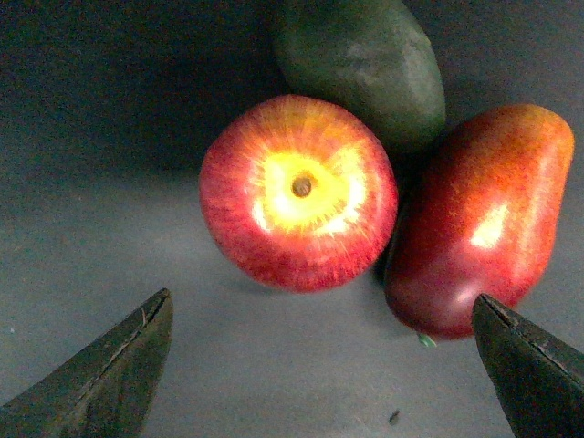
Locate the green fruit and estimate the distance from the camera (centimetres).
(359, 65), 13.7 cm

